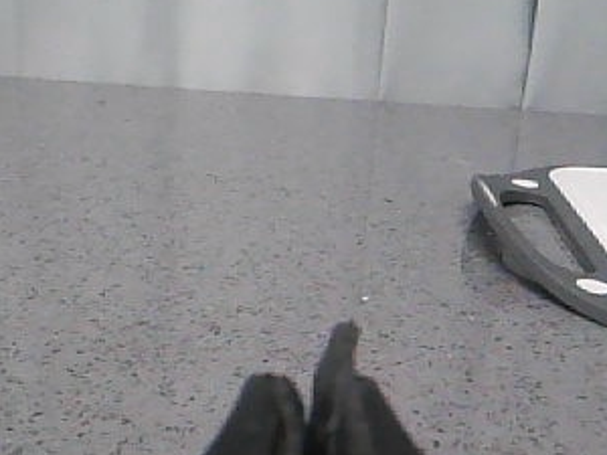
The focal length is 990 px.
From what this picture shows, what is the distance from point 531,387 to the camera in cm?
35.6

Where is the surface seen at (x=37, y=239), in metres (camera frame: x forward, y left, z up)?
(0.464, 0.123, -0.006)

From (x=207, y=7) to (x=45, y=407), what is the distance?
0.496 metres

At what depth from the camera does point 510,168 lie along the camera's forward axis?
626 mm

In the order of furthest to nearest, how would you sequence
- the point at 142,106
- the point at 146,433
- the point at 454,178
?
the point at 142,106 > the point at 454,178 > the point at 146,433

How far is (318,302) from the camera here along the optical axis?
1.363 feet

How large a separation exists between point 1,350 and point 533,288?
8.93 inches

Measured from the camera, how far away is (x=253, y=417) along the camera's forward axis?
0.358ft

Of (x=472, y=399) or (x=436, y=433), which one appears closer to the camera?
(x=436, y=433)

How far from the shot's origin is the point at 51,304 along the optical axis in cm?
39.9

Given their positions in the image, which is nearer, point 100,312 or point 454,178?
point 100,312

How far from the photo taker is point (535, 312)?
416 mm

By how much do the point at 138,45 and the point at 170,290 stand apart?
1.317ft

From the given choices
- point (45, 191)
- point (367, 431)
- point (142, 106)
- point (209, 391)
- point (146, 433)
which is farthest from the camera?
point (142, 106)

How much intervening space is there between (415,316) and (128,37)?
17.70 inches

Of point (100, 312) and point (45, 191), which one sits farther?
point (45, 191)

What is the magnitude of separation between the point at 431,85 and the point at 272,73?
5.03 inches

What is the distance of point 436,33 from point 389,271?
0.371 m

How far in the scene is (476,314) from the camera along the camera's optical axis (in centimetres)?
41.1

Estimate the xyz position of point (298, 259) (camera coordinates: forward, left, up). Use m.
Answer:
(0.458, 0.002, -0.015)

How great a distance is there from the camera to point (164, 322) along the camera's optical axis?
0.389 metres

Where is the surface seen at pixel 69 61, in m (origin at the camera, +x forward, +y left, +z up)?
(0.780, 0.183, 0.130)

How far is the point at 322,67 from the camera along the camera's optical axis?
783 millimetres
